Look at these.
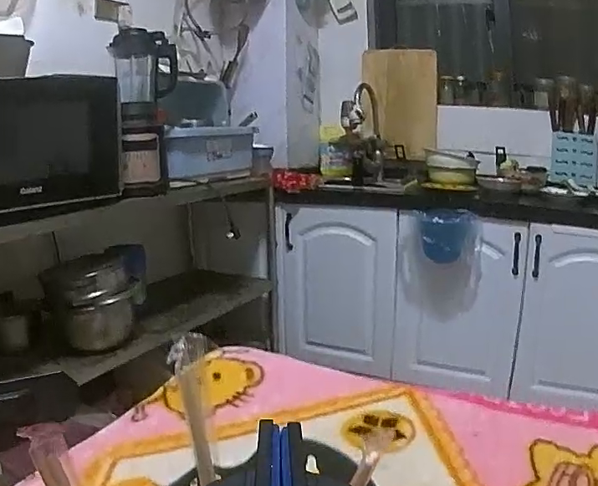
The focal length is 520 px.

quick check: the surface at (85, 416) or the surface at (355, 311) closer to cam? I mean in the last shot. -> the surface at (85, 416)
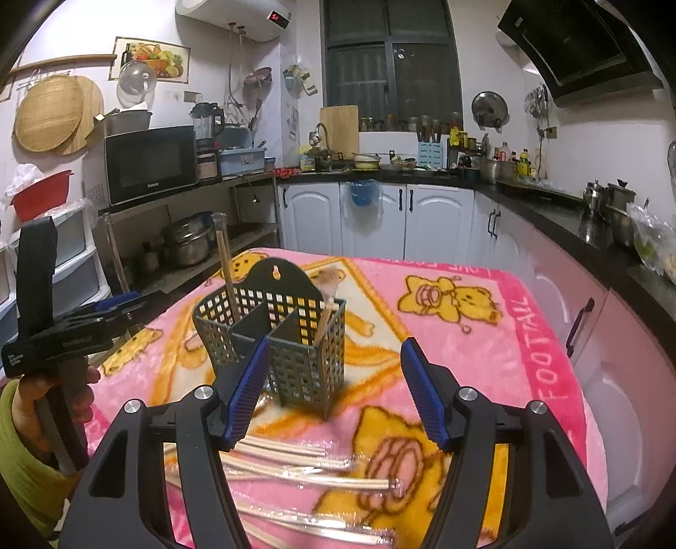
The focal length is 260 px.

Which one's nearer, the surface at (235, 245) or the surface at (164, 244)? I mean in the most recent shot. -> the surface at (164, 244)
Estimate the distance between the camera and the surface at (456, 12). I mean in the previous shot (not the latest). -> 2.06 m
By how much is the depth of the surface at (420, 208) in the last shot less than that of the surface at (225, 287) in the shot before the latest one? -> 0.26 m
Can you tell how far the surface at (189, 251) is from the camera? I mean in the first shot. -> 1.95 m
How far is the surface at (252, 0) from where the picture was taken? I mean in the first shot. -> 1.90 m
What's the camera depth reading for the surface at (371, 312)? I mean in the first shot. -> 1.69 m
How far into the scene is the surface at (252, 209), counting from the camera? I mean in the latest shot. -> 1.77 m
